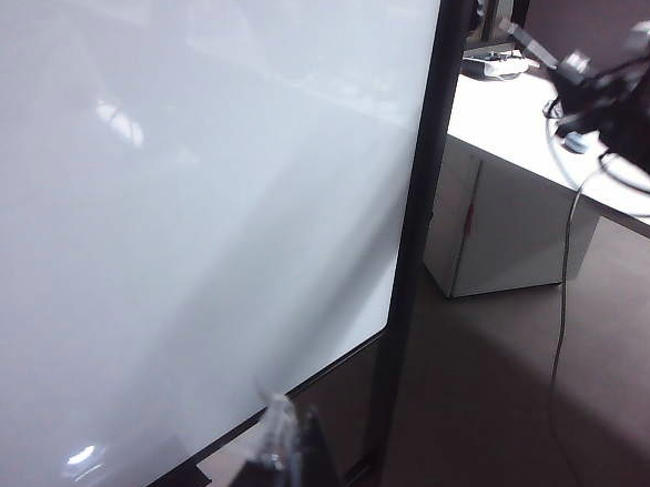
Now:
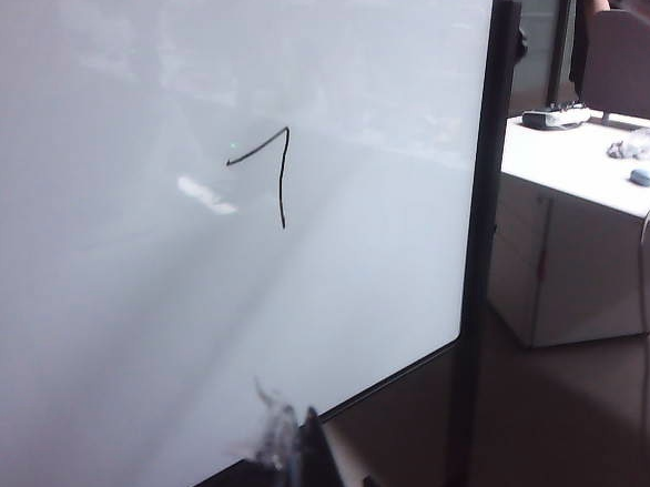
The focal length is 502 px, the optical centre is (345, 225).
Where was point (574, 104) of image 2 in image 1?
[513, 52]
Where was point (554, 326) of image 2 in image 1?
[475, 277]
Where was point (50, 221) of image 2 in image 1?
out of view
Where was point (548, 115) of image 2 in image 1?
[487, 64]
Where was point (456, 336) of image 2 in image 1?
[383, 326]
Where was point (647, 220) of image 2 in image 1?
[579, 193]
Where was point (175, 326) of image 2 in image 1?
[40, 370]
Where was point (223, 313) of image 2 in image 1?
[106, 345]
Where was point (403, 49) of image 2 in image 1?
[339, 16]
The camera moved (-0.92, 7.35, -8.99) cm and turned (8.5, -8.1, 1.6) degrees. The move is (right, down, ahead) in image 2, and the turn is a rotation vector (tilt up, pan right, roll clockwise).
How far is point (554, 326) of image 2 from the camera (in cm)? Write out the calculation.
Match in image 1: (475, 277)
Lens distortion: small
With the camera's turn undone = (475, 277) rotated by (-8.5, 8.1, -1.6) degrees = (562, 354)
Shift in y = 354 - 326 = 28 px
Pixels from centre = 354 - 225 = 129 px
Depth = (focal length · move down - pixels from centre · move ahead) / shift = (502 · 7.35 - 129 · (-8.99)) / 28 = (3689.7 - (-1159.71)) / 28 = 4849.41 / 28 = 173.2 cm
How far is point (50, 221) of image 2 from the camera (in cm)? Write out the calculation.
Match in image 1: out of view, so can't triangulate
Estimated depth ≈ 37.5 cm
